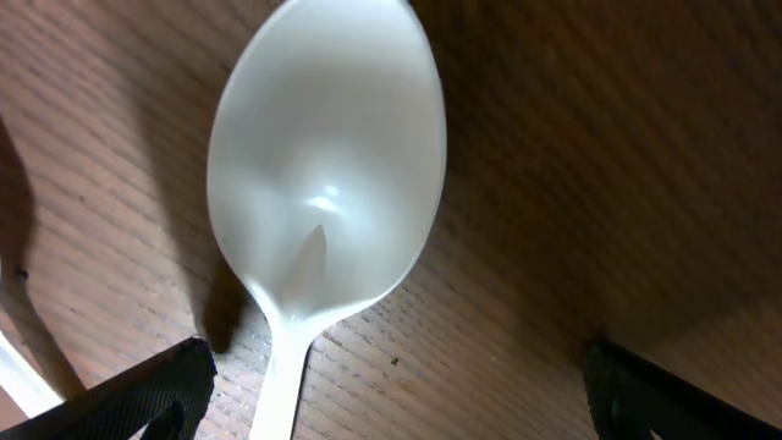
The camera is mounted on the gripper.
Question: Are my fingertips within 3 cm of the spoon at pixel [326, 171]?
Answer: Nope.

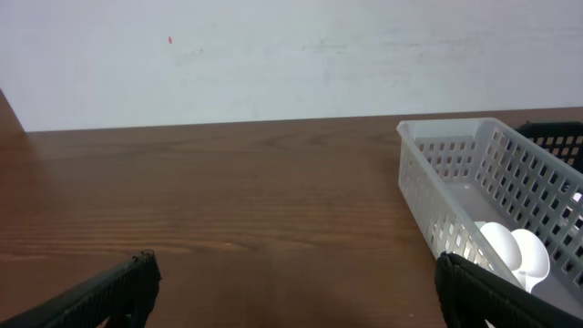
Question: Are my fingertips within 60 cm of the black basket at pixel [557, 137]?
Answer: Yep.

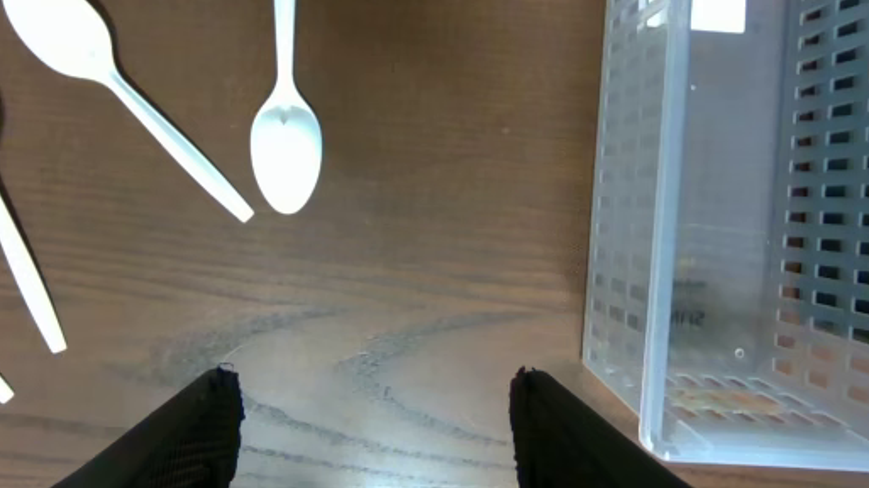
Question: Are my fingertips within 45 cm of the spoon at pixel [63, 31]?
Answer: Yep.

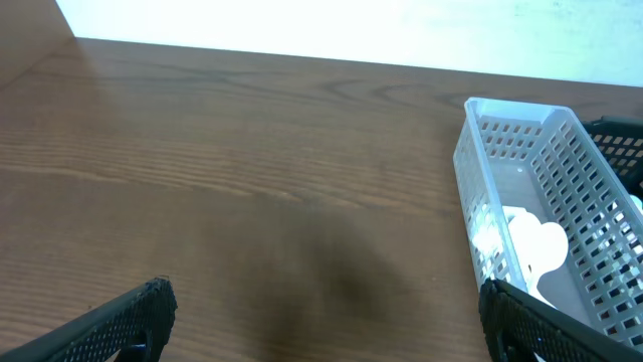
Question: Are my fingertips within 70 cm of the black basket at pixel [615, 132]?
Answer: Yep.

